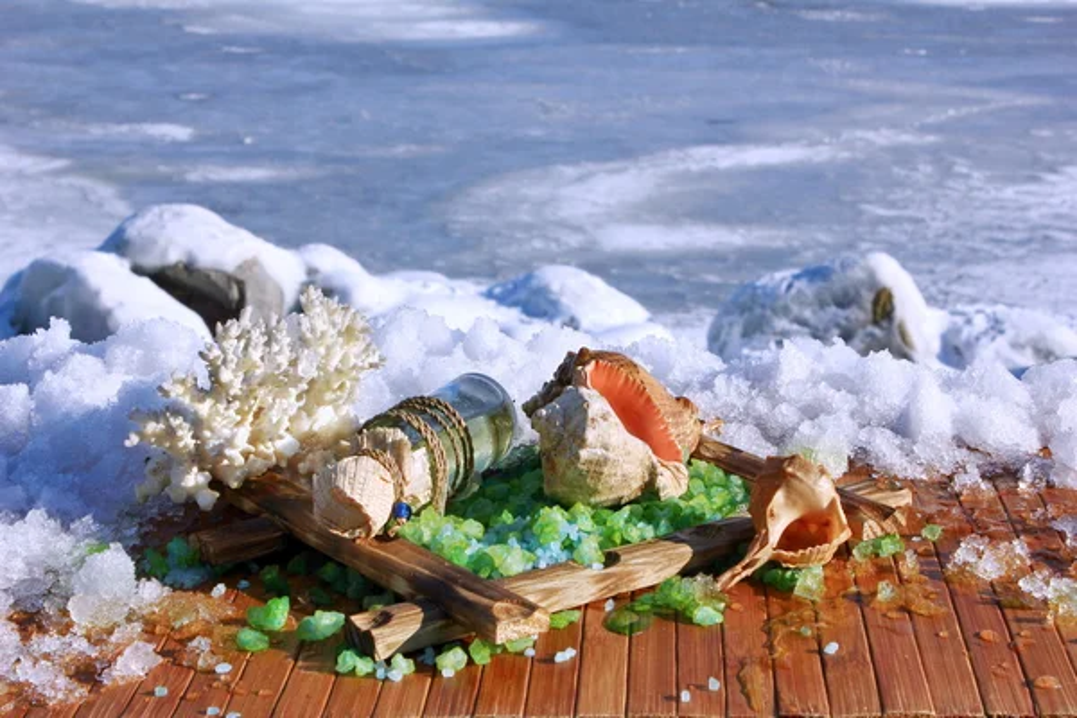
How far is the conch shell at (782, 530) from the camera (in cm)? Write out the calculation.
Edges: (821, 465), (719, 589)
Real span ≈ 29.9 cm
Span in the image = √((821 - 719)² + (589 - 465)²) = 161 px
Focal length ≈ 1360 px
Distance from the camera = focal length · real span / span in the image = 1360 · 29.9 / 161 = 252.6 cm
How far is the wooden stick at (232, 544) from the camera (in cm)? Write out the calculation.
Edges: (200, 556), (285, 531)
Real span ≈ 17.0 cm
Span in the image = √((285 - 200)² + (556 - 531)²) = 89 px
Distance from the camera = focal length · real span / span in the image = 1360 · 17.0 / 89 = 259.8 cm
